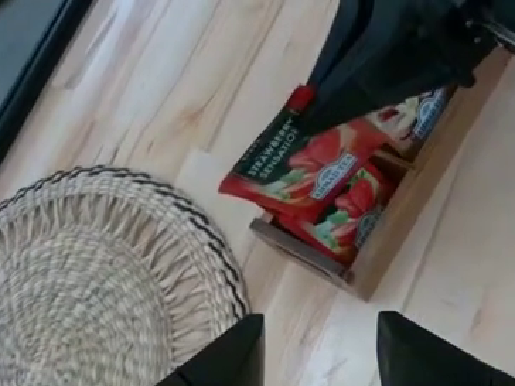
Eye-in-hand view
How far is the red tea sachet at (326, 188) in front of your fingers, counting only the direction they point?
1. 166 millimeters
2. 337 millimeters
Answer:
1
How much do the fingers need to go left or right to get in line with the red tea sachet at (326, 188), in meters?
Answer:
0.015 meters right
